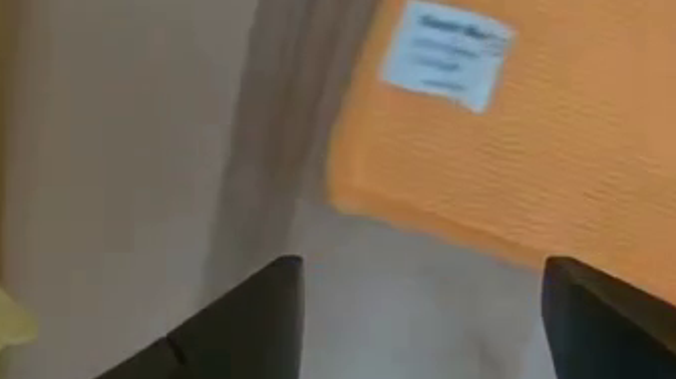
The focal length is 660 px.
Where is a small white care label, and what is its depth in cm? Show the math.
Pixel: (448, 57)
Edge pixels: (391, 35), (500, 70)
Size in the image = √((500 − 391)² + (70 − 35)²) = 114 px
Actual size ≈ 2.7 cm
Distance = focal length × actual size / size in the image = 660 × 2.7 / 114 = 15.6 cm
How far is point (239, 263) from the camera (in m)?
0.169
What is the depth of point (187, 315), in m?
0.173
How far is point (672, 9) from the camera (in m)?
0.149
